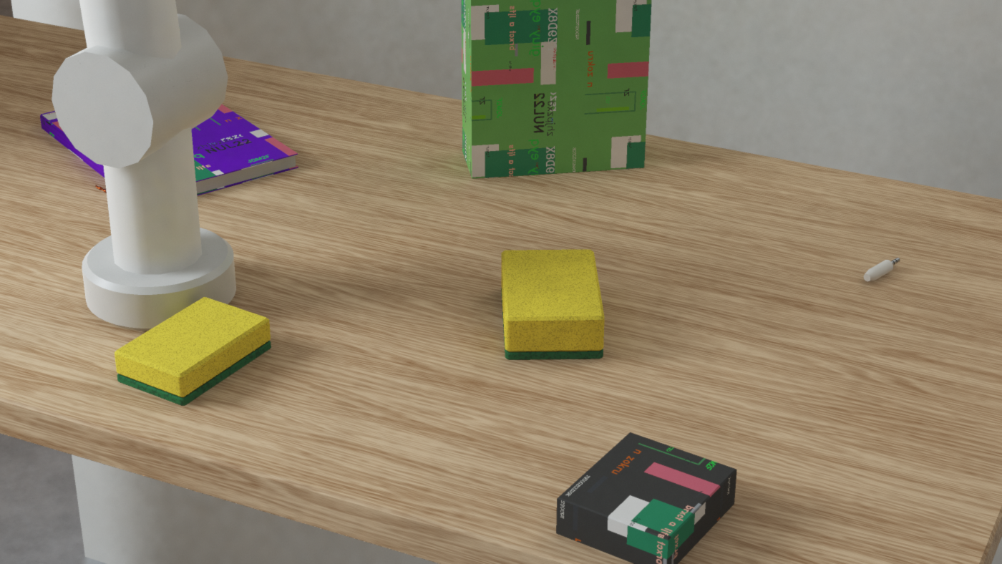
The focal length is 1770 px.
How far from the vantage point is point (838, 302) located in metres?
1.29

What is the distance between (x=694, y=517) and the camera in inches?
39.97

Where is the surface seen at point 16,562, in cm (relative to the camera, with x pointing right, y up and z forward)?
(-67.1, -38.7, 244.7)

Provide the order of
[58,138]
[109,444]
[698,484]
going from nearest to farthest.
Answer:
[698,484] < [109,444] < [58,138]

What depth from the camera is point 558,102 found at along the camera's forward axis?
145.8cm

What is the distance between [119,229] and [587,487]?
410 mm

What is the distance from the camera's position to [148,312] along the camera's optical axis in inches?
48.81

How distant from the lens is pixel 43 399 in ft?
3.84

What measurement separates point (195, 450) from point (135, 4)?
0.30 m

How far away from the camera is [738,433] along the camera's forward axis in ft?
3.73

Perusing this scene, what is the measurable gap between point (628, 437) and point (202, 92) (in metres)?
0.38

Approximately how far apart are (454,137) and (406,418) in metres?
0.46

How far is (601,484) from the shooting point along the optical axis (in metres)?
1.04

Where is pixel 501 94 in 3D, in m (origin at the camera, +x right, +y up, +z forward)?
(0.000, 0.154, 1.447)

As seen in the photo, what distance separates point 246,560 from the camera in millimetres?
2318

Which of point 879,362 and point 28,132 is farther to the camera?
point 28,132

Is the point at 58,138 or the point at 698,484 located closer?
the point at 698,484
